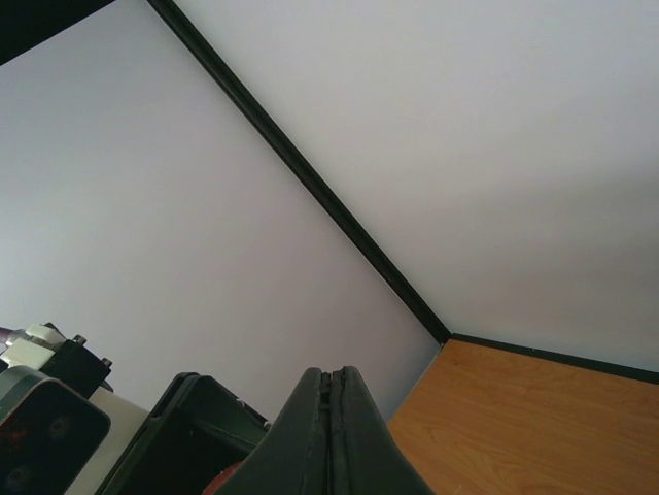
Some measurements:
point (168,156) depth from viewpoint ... 0.73 meters
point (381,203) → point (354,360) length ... 0.35 meters
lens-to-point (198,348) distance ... 0.73 meters
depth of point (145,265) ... 0.70 meters
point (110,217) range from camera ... 0.68 meters
